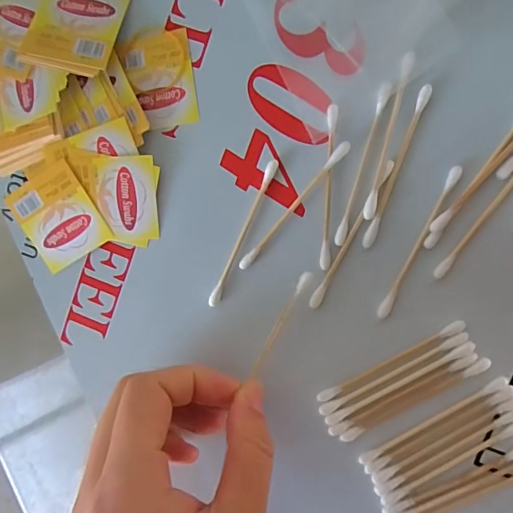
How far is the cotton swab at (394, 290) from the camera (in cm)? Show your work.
Edges: (459, 166), (379, 319)
Actual size ≈ 7.4 cm
Apparent size = √((459 - 379)² + (319 - 166)²) = 173 px
Focal length ≈ 440 px
Distance from the camera = focal length × actual size / apparent size = 440 × 7.4 / 173 = 18.8 cm
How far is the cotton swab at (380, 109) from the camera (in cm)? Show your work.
Edges: (388, 81), (337, 246)
Actual size ≈ 7.4 cm
Apparent size = √((388 - 337)² + (246 - 81)²) = 173 px
Distance from the camera = focal length × actual size / apparent size = 440 × 7.4 / 173 = 18.8 cm
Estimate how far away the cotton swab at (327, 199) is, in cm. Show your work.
Edges: (333, 104), (324, 271)
Actual size ≈ 7.3 cm
Apparent size = √((333 - 324)² + (271 - 104)²) = 167 px
Distance from the camera = focal length × actual size / apparent size = 440 × 7.3 / 167 = 19.2 cm
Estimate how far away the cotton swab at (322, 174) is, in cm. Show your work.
Edges: (349, 142), (240, 269)
Actual size ≈ 7.4 cm
Apparent size = √((349 - 240)² + (269 - 142)²) = 167 px
Distance from the camera = focal length × actual size / apparent size = 440 × 7.4 / 167 = 19.5 cm
